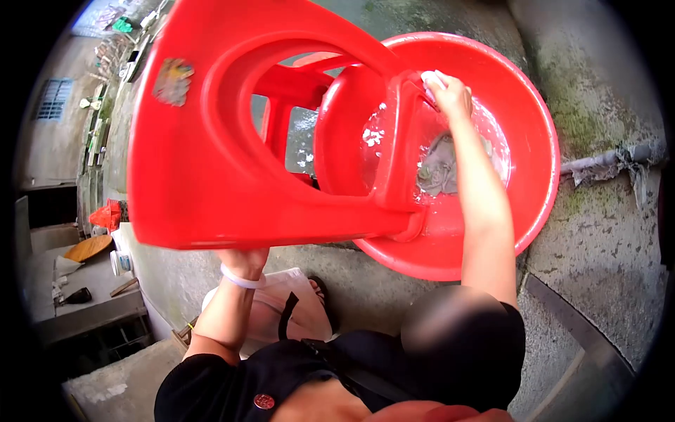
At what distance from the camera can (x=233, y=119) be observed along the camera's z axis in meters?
0.158

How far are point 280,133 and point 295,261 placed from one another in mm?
438

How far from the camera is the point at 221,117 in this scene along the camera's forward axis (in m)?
0.146

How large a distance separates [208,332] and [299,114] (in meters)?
0.752

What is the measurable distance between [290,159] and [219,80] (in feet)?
2.095

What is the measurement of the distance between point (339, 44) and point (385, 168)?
0.637 feet

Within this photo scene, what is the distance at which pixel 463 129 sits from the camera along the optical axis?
11.69 inches

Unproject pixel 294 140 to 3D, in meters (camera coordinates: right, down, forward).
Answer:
(-0.185, -0.272, 0.742)

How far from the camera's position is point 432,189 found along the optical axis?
56.8 centimetres

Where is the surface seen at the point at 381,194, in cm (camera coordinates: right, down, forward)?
(5.6, -3.2, 33.0)

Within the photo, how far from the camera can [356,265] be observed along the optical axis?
66.6cm

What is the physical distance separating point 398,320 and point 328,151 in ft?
1.838

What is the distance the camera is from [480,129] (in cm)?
51.4

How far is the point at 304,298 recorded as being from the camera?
0.578m

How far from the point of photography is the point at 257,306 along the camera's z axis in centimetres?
39.1

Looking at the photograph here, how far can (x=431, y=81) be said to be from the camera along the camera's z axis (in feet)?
1.120

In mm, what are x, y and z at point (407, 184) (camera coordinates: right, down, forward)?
(109, -53, 366)
